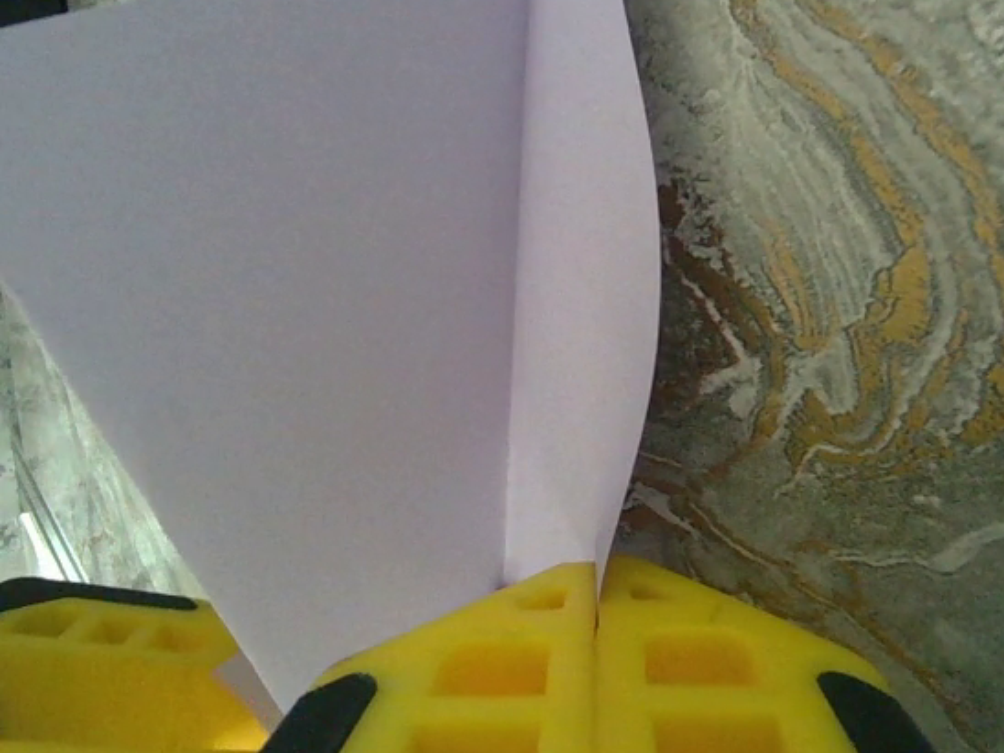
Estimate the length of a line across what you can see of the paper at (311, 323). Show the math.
True size ~ 8.3 cm
Opposite edges: (75, 387), (656, 232)
Size in the image = sqrt((656 - 75)**2 + (387 - 232)**2) = 601 px
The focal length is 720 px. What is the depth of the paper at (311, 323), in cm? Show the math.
Depth = focal length * true size / size in the image = 720 * 8.3 / 601 = 9.9 cm
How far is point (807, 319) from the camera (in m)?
0.080
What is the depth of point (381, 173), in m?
0.100
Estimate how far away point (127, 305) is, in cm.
9.7
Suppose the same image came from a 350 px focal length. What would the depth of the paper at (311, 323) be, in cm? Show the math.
Depth = focal length * true size / size in the image = 350 * 8.3 / 601 = 4.8 cm
